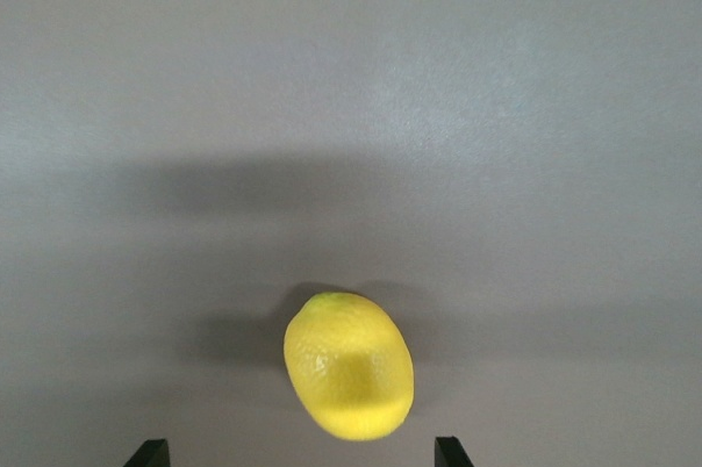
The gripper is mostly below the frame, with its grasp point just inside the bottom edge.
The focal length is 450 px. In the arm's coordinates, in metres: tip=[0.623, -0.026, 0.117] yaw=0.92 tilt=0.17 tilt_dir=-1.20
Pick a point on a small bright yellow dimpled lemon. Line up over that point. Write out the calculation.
Small bright yellow dimpled lemon: at (346, 354)
Spot straight below the gripper: (321, 368)
Offset right in the picture ≈ 0.012 m
Offset up in the picture ≈ 0.007 m
Picture right, in the arm's axes = (cos(yaw), sin(yaw)) = (cos(0.92), sin(0.92)) = (0.606, 0.796)
Picture up, in the arm's axes = (-sin(yaw), cos(yaw)) = (-0.796, 0.606)
Move = offset right · picture right + offset up · picture up = 0.012 · (0.606, 0.796) + 0.007 · (-0.796, 0.606) = (0.002, 0.014) m
New position = tip + move = (0.623, -0.026) + (0.002, 0.014) = (0.625, -0.012) m
Length of the move = √(0.002² + 0.014²) = 0.014 m
Lined up to begin with (within 0.02 m)? 0.014 < 0.02, so yes
